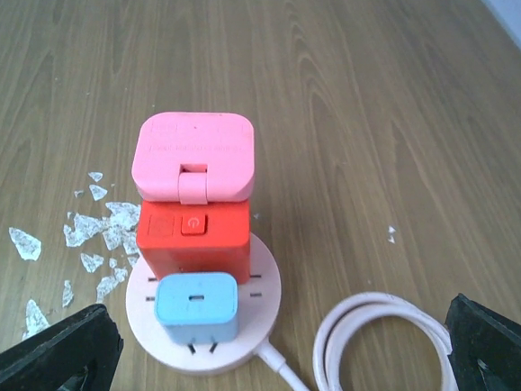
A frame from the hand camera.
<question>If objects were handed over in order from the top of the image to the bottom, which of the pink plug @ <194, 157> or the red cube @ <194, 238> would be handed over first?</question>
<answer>the pink plug</answer>
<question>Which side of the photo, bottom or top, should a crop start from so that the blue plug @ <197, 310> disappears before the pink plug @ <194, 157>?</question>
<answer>bottom</answer>
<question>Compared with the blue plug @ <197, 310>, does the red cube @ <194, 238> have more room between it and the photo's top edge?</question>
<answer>no</answer>
